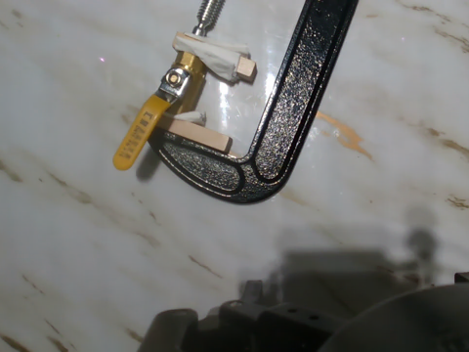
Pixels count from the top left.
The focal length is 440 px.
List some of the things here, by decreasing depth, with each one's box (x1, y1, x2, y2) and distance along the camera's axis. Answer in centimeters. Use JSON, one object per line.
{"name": "black C-clamp", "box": [149, 0, 359, 203], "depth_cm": 41.3}
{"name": "small wooden block", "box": [157, 117, 233, 154], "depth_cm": 40.2}
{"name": "white cloth", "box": [173, 111, 206, 126], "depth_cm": 40.2}
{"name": "small wooden block", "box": [236, 57, 257, 82], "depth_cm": 40.1}
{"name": "white cloth", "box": [173, 33, 250, 83], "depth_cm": 39.3}

